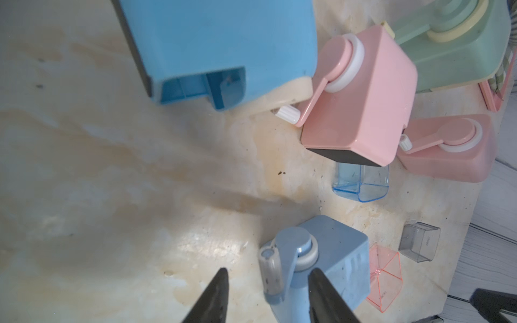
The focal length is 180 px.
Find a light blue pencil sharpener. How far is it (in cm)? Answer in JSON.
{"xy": [324, 245], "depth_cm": 13.7}
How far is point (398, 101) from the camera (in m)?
0.123
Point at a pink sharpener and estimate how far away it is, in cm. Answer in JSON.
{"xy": [447, 148], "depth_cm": 18.9}
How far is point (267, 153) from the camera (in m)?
0.137
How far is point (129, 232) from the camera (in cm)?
9.9
